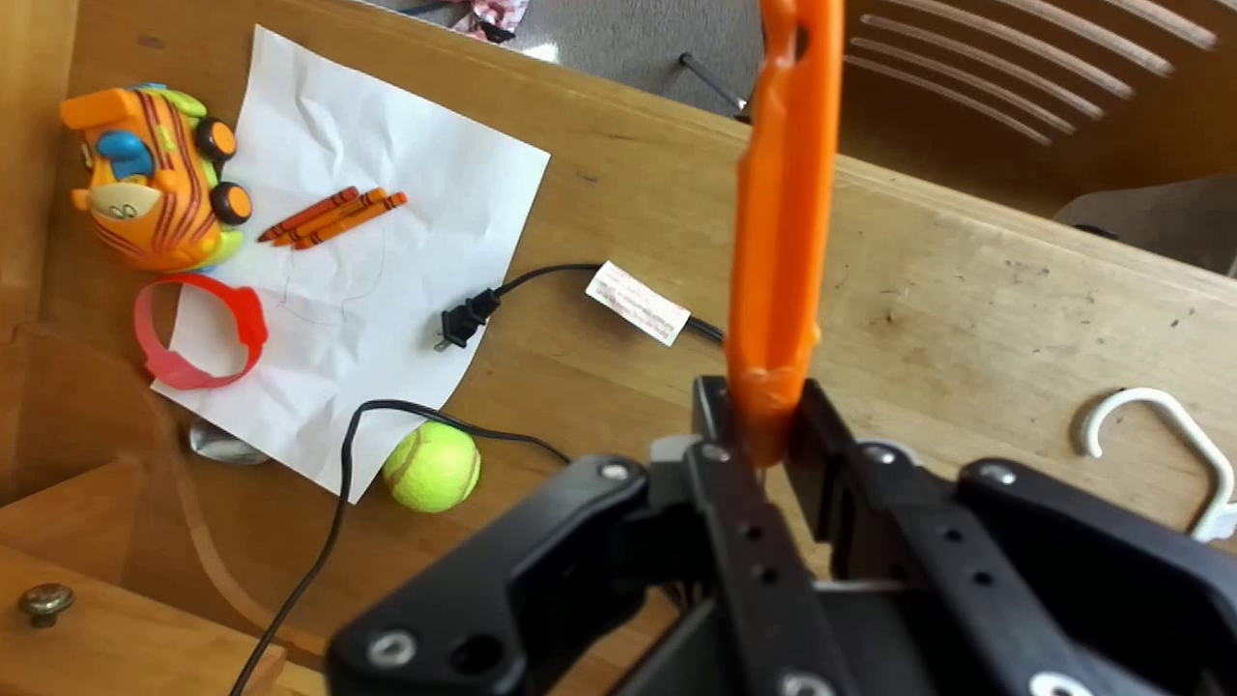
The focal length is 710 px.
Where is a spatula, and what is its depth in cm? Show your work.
Position in the image: (786, 212)
Opposite edges: (736, 227), (826, 237)
Span in the image = √((826 − 736)² + (237 − 227)²) = 91 px
Physical span ≈ 1.7 cm
Distance from the camera = focal length × physical span ÷ span in the image = 710 × 1.7 ÷ 91 = 13.3 cm
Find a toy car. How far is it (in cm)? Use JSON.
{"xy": [156, 179], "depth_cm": 44.2}
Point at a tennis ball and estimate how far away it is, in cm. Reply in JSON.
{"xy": [432, 467], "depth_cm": 46.2}
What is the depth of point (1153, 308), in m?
0.45
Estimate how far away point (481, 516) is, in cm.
53.0
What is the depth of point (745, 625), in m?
0.08
